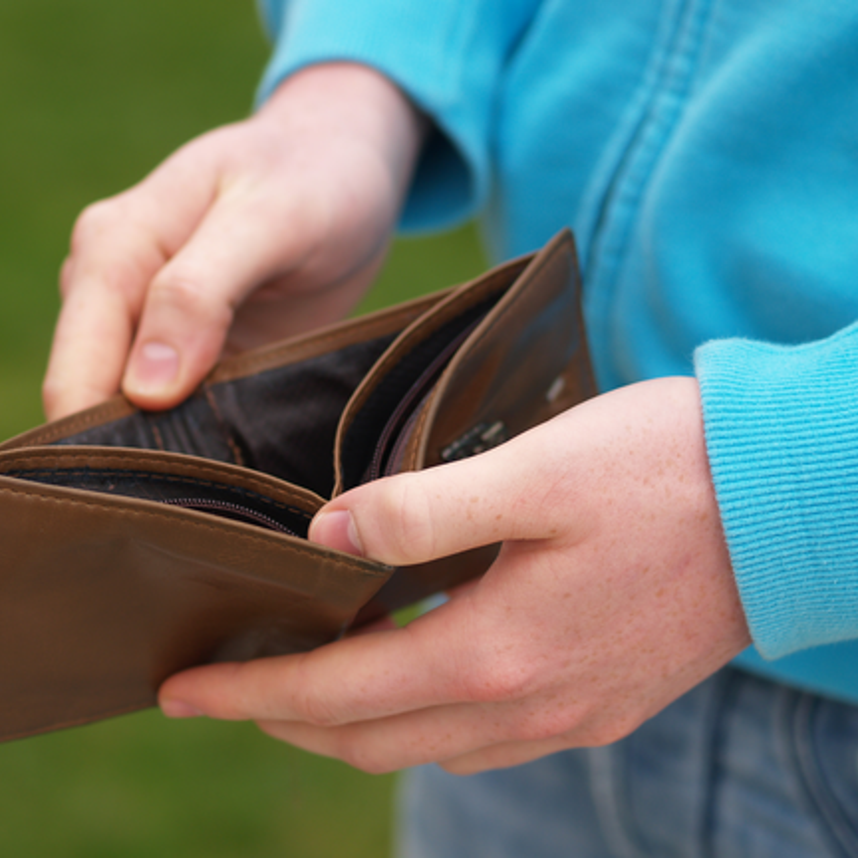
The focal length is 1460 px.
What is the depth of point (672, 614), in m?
0.397
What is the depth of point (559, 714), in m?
0.414
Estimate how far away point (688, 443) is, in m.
0.385
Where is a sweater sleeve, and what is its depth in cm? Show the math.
Location: (807, 481)
Edges: (795, 346), (815, 644)
Apparent span = √((815 − 795)² + (644 − 346)²) = 299 px
True span ≈ 7.8 cm
Depth = focal length × true span / apparent span = 1460 × 7.8 / 299 = 38.1 cm
